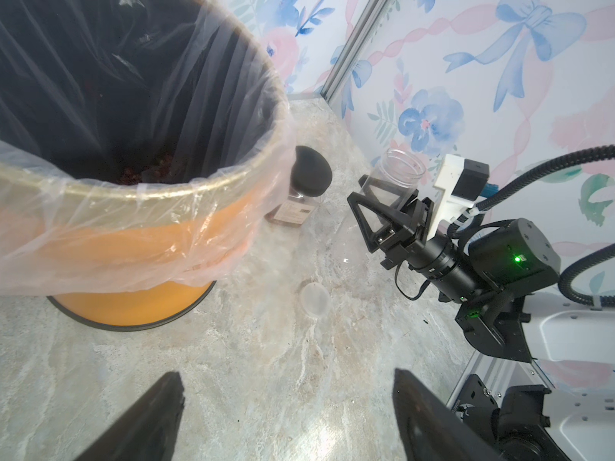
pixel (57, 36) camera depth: 20.4 centimeters
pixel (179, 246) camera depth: 14.9 centimeters
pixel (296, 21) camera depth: 55.0 centimeters
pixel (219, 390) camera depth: 32.0 centimeters
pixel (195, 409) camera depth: 29.9 centimeters
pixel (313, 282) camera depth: 45.7 centimeters
